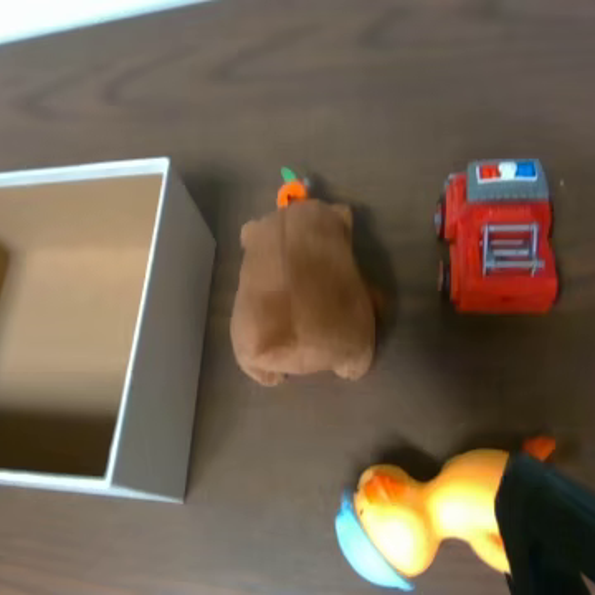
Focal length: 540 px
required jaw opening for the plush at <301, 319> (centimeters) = 7
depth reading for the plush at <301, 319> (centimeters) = 29
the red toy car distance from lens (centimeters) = 29
